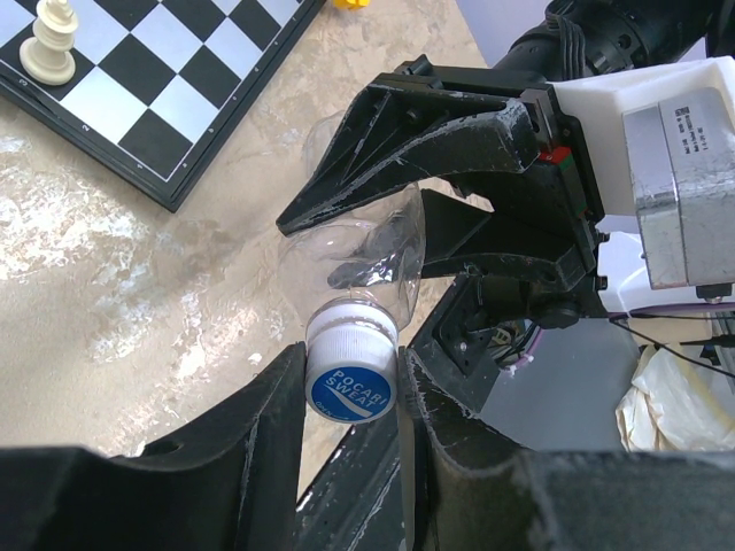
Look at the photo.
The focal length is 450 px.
**Question:** Should someone behind the camera, looking the same way, grab the chessboard at column 172, row 71 with their right or left hand if they want to reach across their body?
**Answer:** Right.

**Question:** To push the chessboard at column 172, row 71 aside, should the gripper travel along the left or right part of the frame?
**Answer:** Left.

